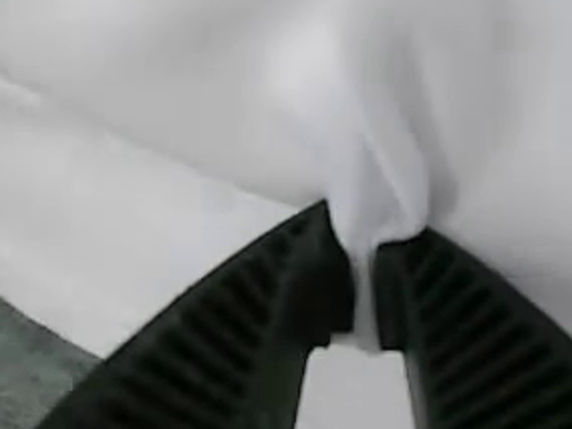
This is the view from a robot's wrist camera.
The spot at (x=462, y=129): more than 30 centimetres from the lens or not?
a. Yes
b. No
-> b. No
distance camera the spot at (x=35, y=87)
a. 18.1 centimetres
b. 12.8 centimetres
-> b. 12.8 centimetres
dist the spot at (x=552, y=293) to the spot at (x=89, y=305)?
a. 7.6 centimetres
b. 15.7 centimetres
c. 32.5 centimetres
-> a. 7.6 centimetres
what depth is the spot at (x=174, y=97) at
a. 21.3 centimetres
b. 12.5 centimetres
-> b. 12.5 centimetres
